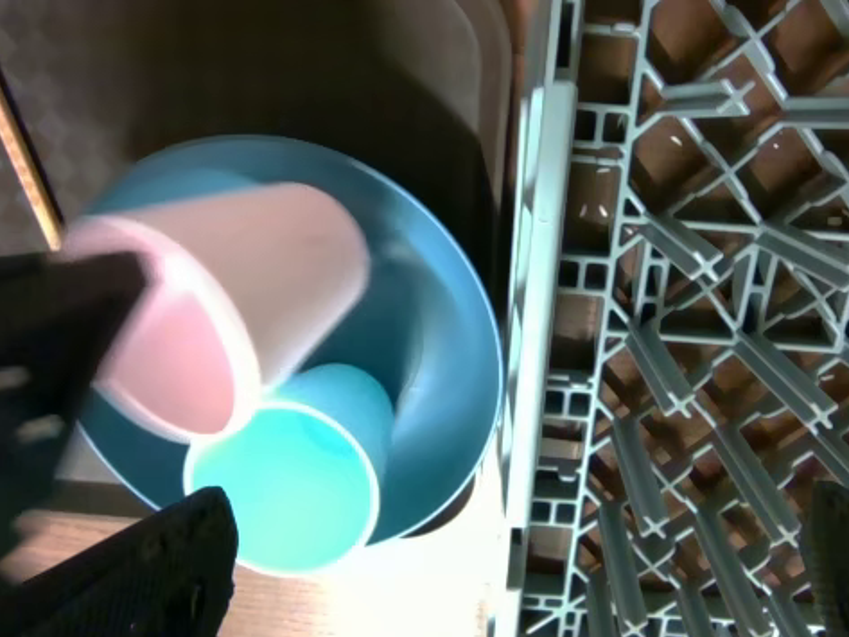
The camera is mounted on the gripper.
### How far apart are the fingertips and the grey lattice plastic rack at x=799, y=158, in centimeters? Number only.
24.5

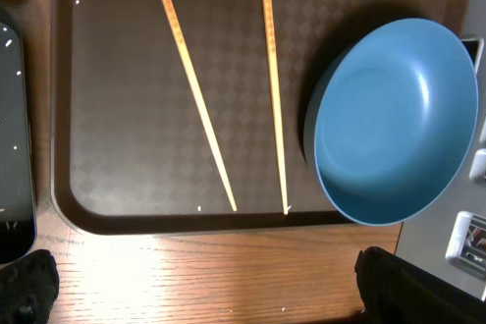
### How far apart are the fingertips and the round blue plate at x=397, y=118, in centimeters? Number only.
35.0

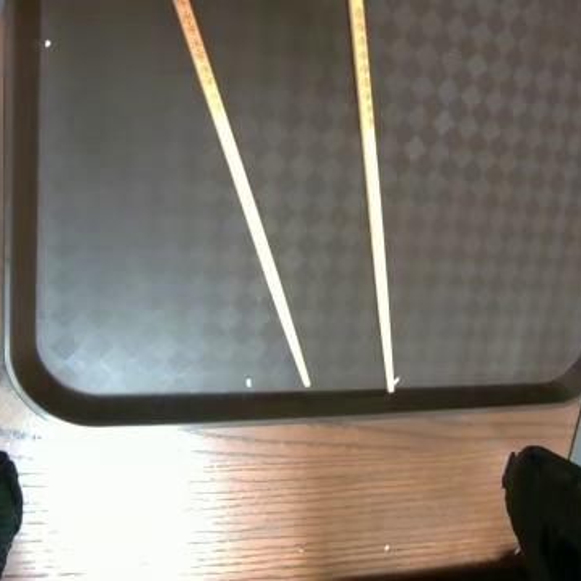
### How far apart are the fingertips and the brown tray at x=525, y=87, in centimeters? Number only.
32.7

